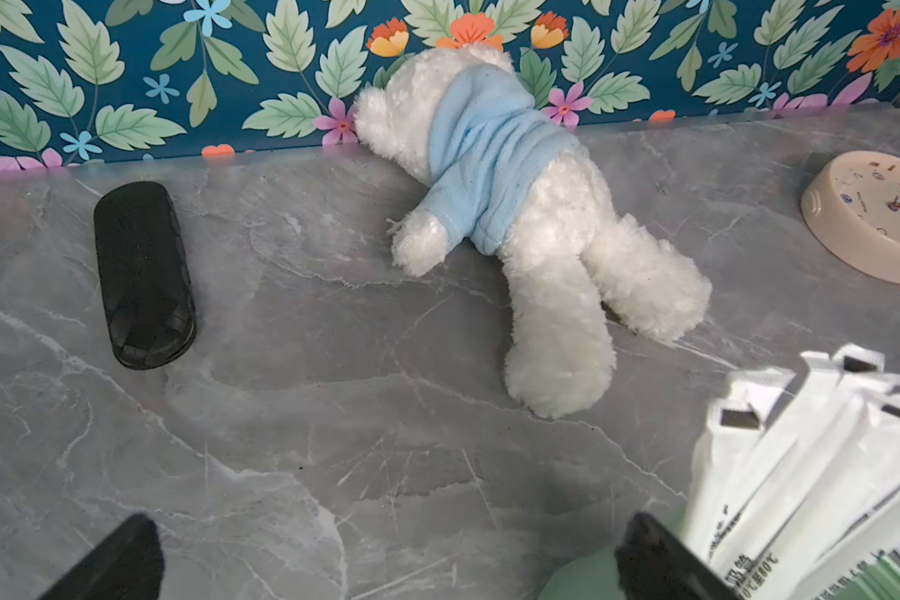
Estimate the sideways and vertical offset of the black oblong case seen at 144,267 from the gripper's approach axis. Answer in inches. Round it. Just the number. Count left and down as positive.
8, 4

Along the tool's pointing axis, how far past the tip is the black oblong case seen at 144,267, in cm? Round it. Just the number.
27

